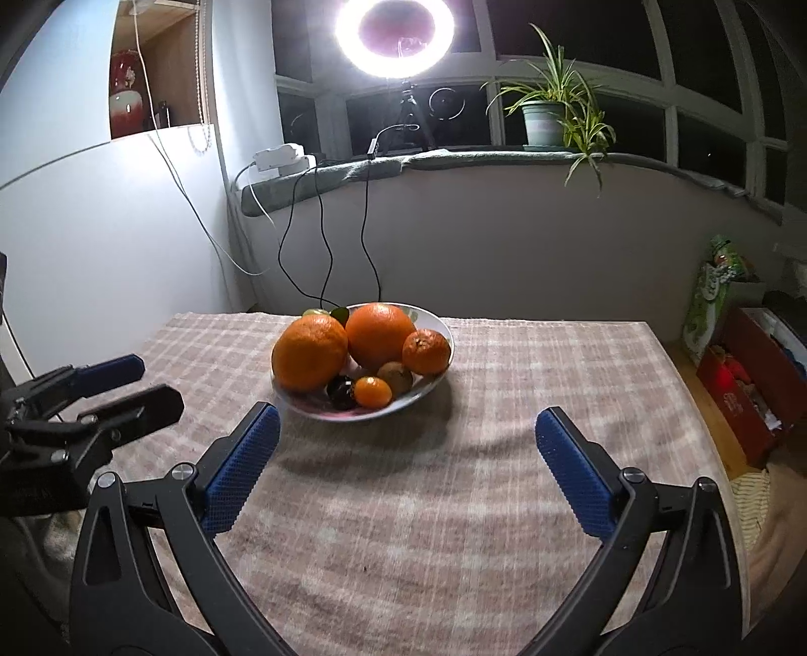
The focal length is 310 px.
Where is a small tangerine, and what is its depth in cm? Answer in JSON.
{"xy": [372, 392], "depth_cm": 23.2}
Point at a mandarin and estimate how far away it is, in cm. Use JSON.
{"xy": [426, 351], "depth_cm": 23.8}
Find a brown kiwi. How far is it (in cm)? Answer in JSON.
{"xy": [396, 376], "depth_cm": 24.7}
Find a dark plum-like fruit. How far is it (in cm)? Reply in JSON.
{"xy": [341, 391], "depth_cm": 24.2}
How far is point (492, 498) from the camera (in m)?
0.179
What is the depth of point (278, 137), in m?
0.810
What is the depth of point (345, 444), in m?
0.233
